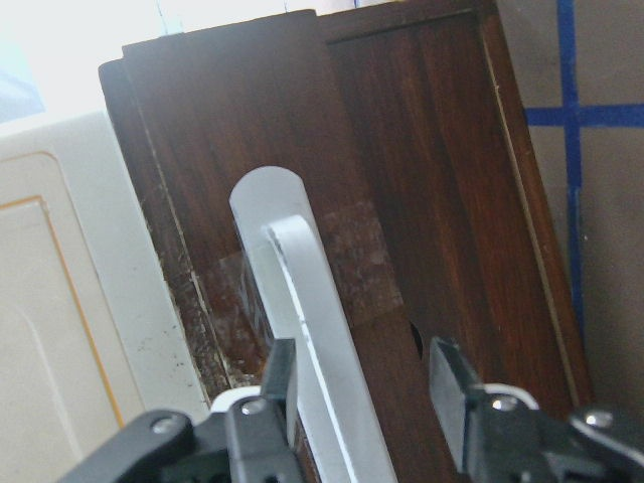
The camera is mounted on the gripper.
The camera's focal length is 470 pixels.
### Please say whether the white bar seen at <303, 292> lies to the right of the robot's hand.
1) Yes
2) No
2

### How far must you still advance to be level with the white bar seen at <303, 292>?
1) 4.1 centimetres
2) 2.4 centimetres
2

